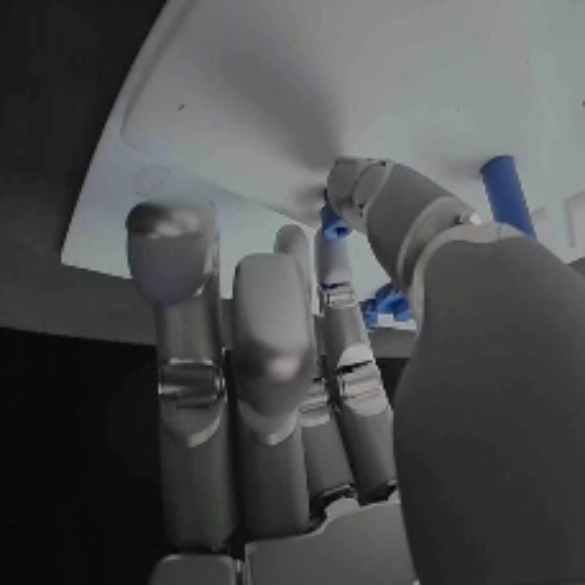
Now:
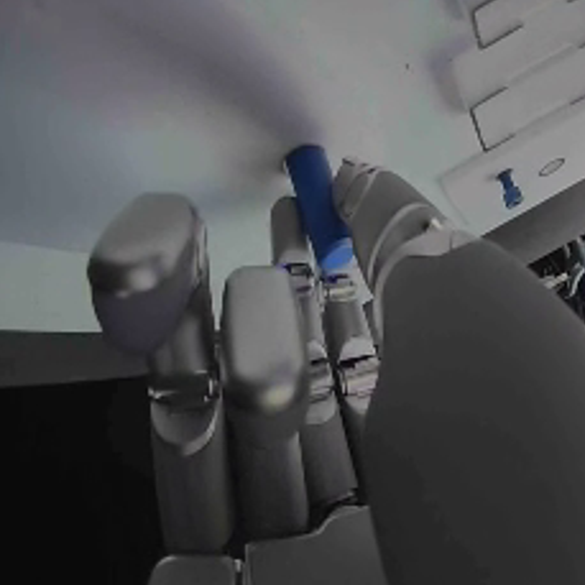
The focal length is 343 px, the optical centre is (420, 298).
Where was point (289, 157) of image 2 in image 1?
[486, 161]
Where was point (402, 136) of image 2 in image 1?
[559, 160]
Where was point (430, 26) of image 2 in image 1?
out of view
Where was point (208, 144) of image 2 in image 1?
[435, 135]
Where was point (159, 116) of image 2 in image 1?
[413, 99]
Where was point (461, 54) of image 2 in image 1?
out of view
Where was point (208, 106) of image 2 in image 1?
[452, 101]
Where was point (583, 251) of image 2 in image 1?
out of view
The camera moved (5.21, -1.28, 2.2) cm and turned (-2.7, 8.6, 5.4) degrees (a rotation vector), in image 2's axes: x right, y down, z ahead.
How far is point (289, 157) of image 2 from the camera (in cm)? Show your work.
Match in image 1: (486, 161)
Lens distortion: too large to triangulate
Depth by eye ≈ 12.2 cm
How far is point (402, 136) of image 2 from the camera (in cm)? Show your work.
Match in image 1: (559, 160)
Lens distortion: too large to triangulate
Depth by eye ≈ 15.9 cm
